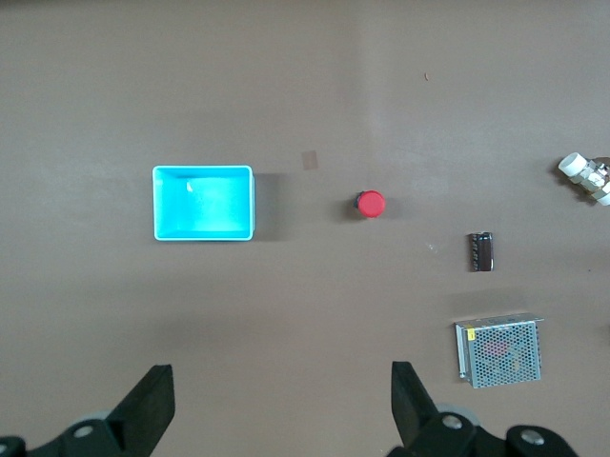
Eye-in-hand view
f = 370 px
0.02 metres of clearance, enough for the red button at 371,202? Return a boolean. False
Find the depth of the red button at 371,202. ~0.527 metres
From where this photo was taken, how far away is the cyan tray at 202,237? ~0.557 metres
